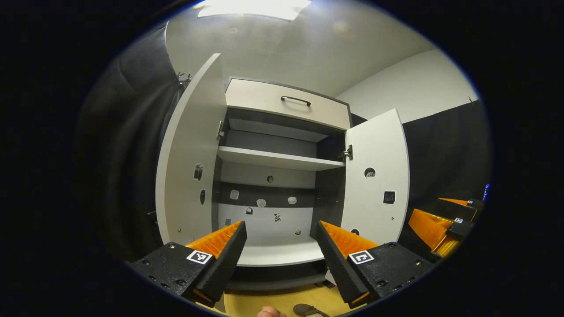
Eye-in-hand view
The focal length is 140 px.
Q: Checking: how far is the surface at (387, 236) from my camera right now?
(A) 10.4 inches (B) 5.9 inches
A: (A) 10.4 inches
Q: Is the bottom shelf at (282, 253) less than 30 inches out from the lens?
(A) No (B) Yes
A: (B) Yes
Q: what is distance of the surface at (274, 77) to the camera
(A) 73.2 inches (B) 152.2 inches
A: (A) 73.2 inches
Q: Which is at a greater distance from the camera, the surface at (375, 142) or the surface at (239, 141)?
(A) the surface at (375, 142) (B) the surface at (239, 141)
A: (B) the surface at (239, 141)
